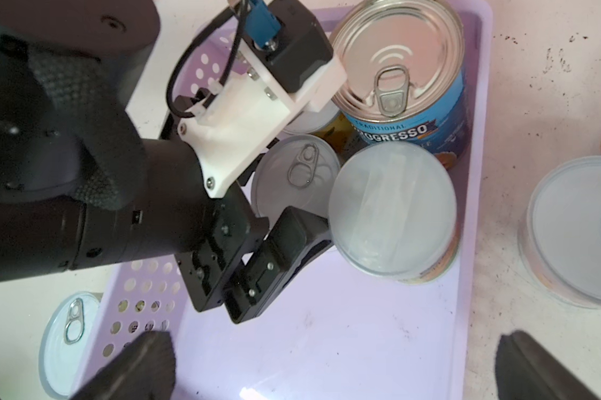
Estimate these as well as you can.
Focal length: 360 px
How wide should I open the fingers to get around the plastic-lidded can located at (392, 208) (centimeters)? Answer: 7.7 cm.
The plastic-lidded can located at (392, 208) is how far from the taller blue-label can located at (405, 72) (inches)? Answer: 3.0 in.
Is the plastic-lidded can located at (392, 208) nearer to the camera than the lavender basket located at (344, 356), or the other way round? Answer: The plastic-lidded can.
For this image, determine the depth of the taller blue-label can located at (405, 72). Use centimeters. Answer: 21.2 cm.
